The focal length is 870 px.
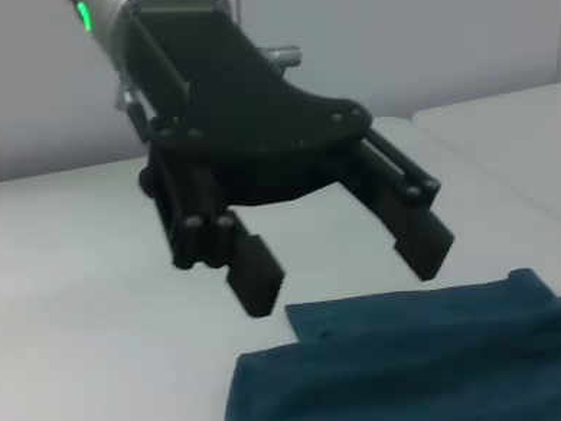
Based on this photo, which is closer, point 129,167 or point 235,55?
point 235,55

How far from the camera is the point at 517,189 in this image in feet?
2.634

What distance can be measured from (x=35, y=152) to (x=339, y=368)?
451 millimetres

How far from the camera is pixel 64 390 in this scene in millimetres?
567

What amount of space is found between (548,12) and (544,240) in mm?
389

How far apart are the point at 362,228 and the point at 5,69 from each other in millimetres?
375

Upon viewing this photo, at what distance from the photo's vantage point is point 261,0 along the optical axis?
0.883m

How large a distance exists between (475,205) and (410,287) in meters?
0.149

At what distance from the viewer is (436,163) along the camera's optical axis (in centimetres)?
86.2

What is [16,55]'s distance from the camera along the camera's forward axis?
82.5cm

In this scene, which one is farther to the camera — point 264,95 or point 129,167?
point 129,167

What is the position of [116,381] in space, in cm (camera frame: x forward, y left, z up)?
(57.4, 10.8, -11.2)

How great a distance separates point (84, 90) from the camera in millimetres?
863

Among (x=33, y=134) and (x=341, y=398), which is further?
(x=33, y=134)

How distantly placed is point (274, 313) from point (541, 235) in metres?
0.239

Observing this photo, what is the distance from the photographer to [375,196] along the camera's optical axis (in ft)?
1.174

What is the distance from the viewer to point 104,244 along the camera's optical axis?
73.8 cm

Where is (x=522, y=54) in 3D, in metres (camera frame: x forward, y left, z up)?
(1.022, -0.279, 0.181)

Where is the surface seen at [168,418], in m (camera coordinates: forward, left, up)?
(0.539, 0.069, -0.128)

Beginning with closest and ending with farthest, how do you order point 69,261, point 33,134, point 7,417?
1. point 7,417
2. point 69,261
3. point 33,134

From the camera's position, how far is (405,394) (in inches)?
21.56

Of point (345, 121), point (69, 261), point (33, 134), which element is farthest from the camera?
point (33, 134)

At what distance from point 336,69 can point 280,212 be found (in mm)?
238
